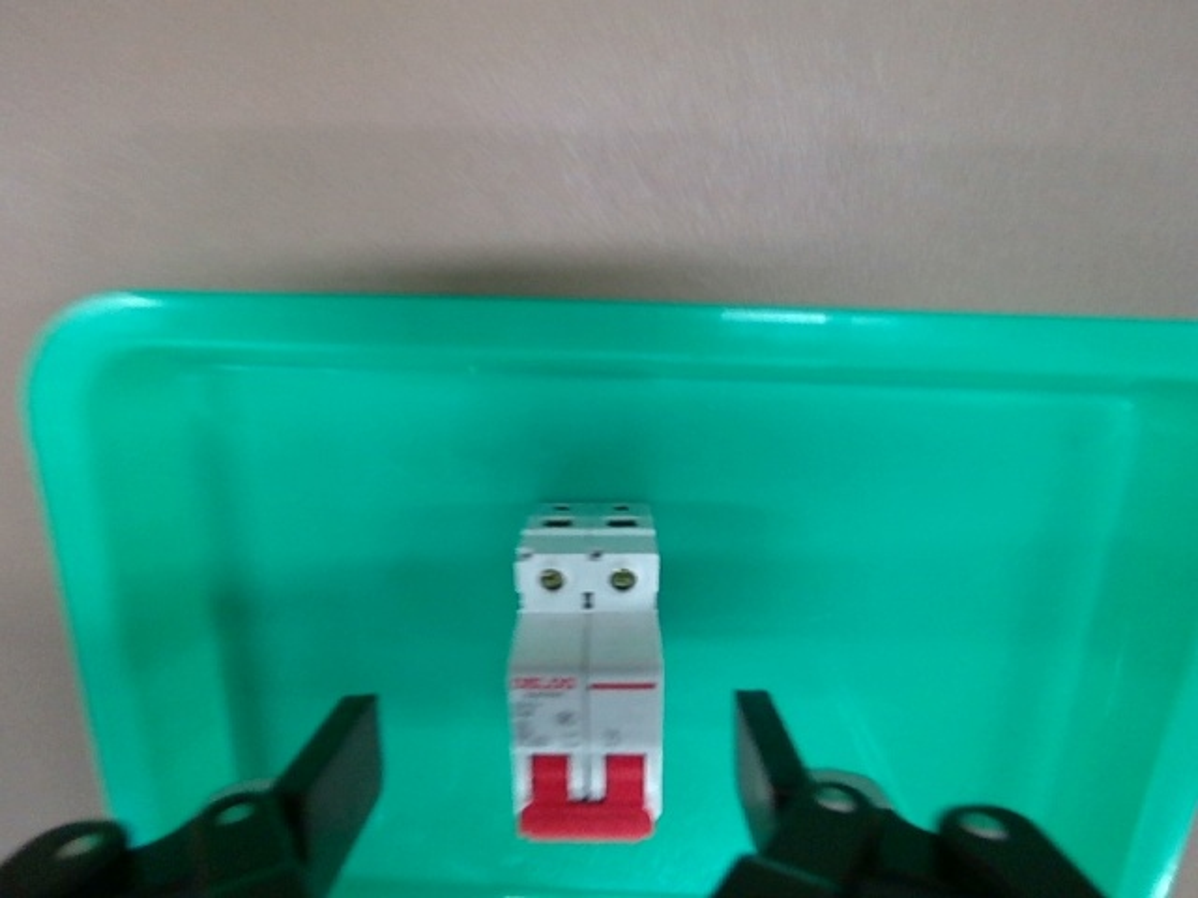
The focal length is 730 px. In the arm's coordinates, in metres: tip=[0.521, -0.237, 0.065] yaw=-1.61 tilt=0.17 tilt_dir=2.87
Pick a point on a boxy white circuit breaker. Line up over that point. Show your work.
Boxy white circuit breaker: pixel (586, 689)
Going straight down, the gripper lands at: (556, 708)
Offset right in the image ~ 0.007 m
Offset up in the image ~ 0.004 m
Image right, in the arm's axes = (cos(yaw), sin(yaw)) = (cos(-1.61), sin(-1.61)) = (-0.039, -0.999)
Image up, in the arm's axes = (-sin(yaw), cos(yaw)) = (0.999, -0.039)
Move = offset right * image right + offset up * image up = 0.007 * (-0.039, -0.999) + 0.004 * (0.999, -0.039) = (0.004, -0.007) m
Target = tip + move = (0.521, -0.237) + (0.004, -0.007) = (0.525, -0.244) m
Length of the move = sqrt(0.004**2 + (-0.007)**2) = 0.008 m
Lined up to begin with (within 0.02 m)? 0.008 < 0.02, so yes
